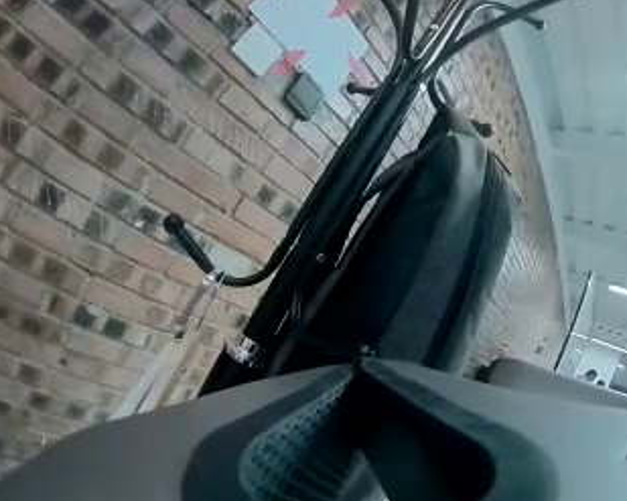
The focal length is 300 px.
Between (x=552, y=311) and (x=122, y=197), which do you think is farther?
(x=552, y=311)

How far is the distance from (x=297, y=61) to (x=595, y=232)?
327.7cm

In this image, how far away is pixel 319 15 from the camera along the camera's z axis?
633 millimetres

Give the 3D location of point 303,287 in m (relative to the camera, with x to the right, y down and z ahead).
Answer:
(-0.011, 0.038, 0.320)

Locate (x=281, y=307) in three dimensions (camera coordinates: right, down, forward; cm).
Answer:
(-3.5, 6.0, 32.5)

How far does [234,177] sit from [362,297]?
503 mm

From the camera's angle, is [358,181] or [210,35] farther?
[210,35]

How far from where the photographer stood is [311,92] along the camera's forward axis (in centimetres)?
69.5

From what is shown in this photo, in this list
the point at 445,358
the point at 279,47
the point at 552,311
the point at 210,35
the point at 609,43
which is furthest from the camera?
the point at 552,311

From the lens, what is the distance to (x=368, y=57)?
752mm

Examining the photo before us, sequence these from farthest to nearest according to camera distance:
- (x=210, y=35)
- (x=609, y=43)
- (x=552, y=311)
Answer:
(x=552, y=311) → (x=609, y=43) → (x=210, y=35)

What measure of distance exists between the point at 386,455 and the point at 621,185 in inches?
114.16

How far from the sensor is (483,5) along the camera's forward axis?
0.380 metres

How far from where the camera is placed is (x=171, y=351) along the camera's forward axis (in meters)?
0.302

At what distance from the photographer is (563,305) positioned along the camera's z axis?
323.7cm

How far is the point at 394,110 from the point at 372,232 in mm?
167

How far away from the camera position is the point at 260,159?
0.686 m

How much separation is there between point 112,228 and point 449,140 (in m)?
0.607

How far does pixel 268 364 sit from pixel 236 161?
0.478 metres

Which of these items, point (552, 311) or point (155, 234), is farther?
point (552, 311)

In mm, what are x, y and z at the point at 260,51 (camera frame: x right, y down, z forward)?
(-127, -436, 597)

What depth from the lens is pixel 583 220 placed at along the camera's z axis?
2.286 m

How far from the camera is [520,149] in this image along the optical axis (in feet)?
4.817
